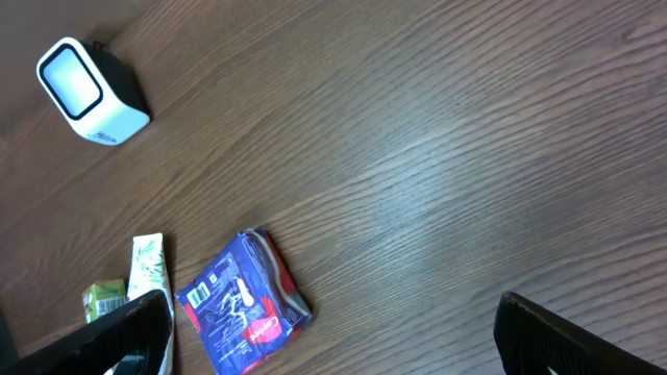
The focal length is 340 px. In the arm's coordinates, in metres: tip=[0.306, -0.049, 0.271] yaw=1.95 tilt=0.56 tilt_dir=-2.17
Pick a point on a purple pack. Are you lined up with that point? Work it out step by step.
Purple pack: pixel (242, 302)
Spot straight below the gripper: (417, 226)
Offset right in the image ~ -0.177 m
Offset up in the image ~ -0.083 m
Image right, in the arm's axes = (cos(yaw), sin(yaw)) = (cos(1.95), sin(1.95)) = (-0.370, 0.929)
Image up, in the arm's axes = (-sin(yaw), cos(yaw)) = (-0.929, -0.370)
Move = offset right * image right + offset up * image up = -0.177 * (-0.370, 0.929) + (-0.083) * (-0.929, -0.370) = (0.143, -0.134) m
New position = tip + move = (0.306, -0.049) + (0.143, -0.134) = (0.449, -0.183) m
Length of the move = sqrt(0.143**2 + (-0.134)**2) = 0.196 m
Lined up (within 0.02 m)? 0.196 >= 0.02, so no
